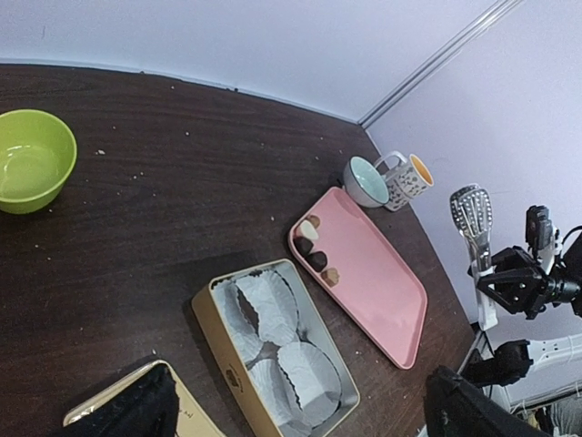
(1) To get to the green bowl located at (x=37, y=143), must the pink tray located at (x=378, y=290) move right or left in the picture?
Solution: left
(2) Relative to where the green bowl located at (x=37, y=143) is, is the pink tray located at (x=378, y=290) farther from the lens or closer to it?
Solution: farther
(3) Moving the green bowl located at (x=37, y=143) toward the pink tray located at (x=378, y=290): up or down, as seen in the picture?
Solution: down
